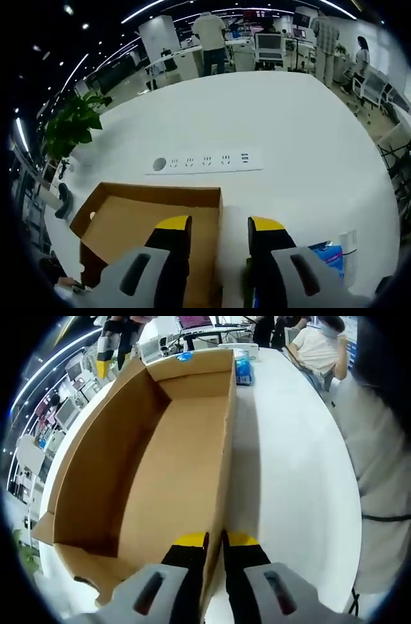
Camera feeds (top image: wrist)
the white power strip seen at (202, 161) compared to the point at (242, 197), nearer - The point at (242, 197).
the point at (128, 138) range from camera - 44.5 centimetres.
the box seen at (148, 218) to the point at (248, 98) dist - 46.5 centimetres.
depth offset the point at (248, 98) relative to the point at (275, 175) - 19.0 centimetres.
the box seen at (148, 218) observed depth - 20.6 centimetres.
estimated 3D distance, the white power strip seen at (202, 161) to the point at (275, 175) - 16.0 centimetres.
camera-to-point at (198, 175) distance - 28.7 centimetres.
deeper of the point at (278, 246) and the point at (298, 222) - The point at (298, 222).
